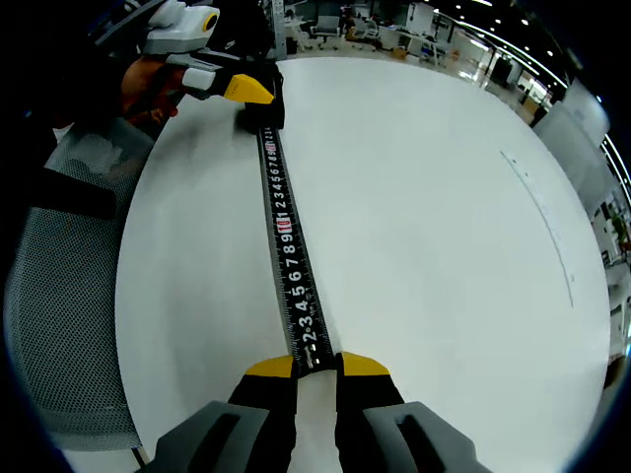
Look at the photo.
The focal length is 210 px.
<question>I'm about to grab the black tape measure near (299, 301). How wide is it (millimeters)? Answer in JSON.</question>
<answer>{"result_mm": 22}</answer>
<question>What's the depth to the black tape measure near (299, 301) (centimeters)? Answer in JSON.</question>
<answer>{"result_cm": 11.9}</answer>
